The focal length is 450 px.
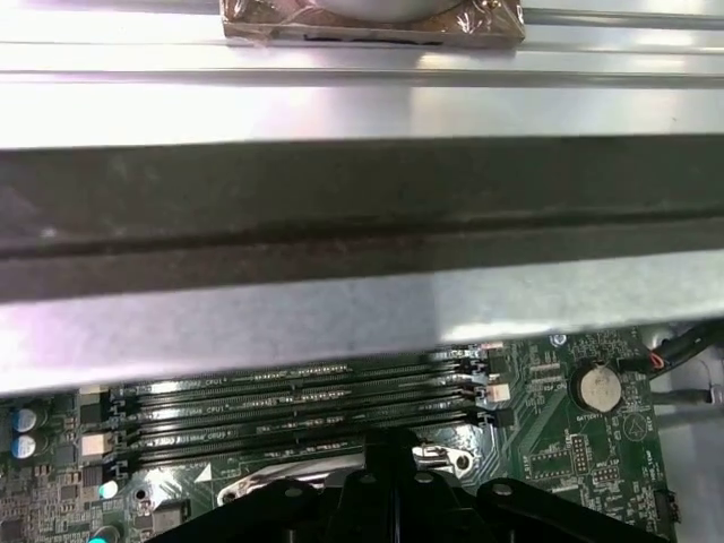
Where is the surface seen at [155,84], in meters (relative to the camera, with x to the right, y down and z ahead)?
(-0.097, -0.092, 0.213)

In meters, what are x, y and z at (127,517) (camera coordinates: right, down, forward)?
(-0.085, 0.089, 0.163)

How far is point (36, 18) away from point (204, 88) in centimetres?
8.0

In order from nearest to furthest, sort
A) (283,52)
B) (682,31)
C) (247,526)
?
(247,526) < (283,52) < (682,31)

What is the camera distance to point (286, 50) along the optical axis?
0.739ft

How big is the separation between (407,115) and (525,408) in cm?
15.3

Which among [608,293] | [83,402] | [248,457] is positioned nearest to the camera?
[608,293]

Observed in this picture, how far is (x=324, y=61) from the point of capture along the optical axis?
8.98 inches

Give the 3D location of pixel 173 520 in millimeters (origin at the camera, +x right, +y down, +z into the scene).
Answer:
(-67, 88, 161)

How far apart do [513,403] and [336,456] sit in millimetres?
79

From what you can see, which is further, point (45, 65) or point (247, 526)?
point (45, 65)

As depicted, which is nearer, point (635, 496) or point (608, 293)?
point (608, 293)

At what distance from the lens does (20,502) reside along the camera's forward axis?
0.520 ft

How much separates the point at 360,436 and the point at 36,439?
11.7 centimetres

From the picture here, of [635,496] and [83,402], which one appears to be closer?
[83,402]

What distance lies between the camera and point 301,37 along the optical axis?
22.6cm

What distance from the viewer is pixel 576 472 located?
0.194m

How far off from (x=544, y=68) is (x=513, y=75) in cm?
2.0

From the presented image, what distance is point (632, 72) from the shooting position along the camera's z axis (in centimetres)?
25.9

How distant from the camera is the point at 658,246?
0.044 meters

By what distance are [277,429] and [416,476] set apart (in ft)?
0.251

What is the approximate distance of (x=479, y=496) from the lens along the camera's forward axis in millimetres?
105

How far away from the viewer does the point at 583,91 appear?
0.825 ft
